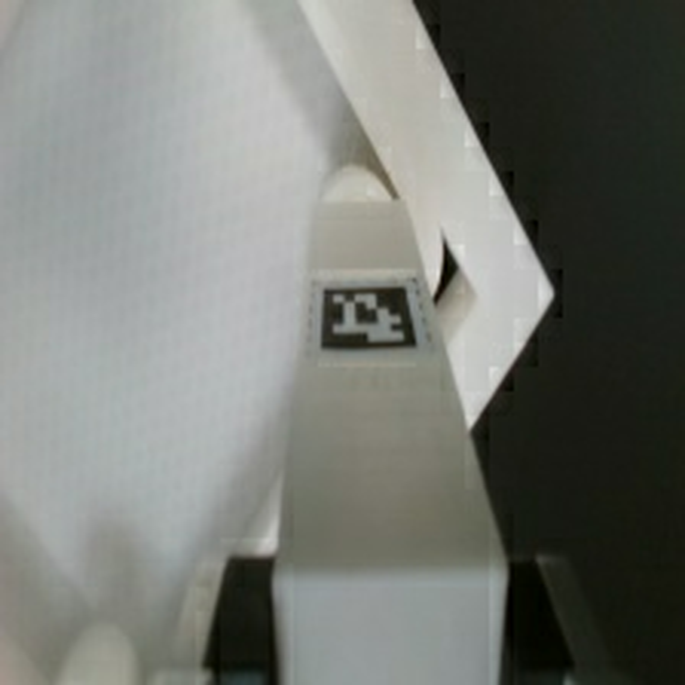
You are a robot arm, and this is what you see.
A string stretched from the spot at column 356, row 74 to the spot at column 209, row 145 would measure 64 millimeters.
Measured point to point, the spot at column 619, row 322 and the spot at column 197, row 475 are 187 millimeters apart.
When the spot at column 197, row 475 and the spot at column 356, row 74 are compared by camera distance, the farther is the spot at column 197, row 475.
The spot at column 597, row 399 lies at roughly 215 millimeters from the camera.
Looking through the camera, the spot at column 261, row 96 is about 189 millimeters away.
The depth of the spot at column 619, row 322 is 209 millimeters.
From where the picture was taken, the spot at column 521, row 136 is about 196 millimeters away.
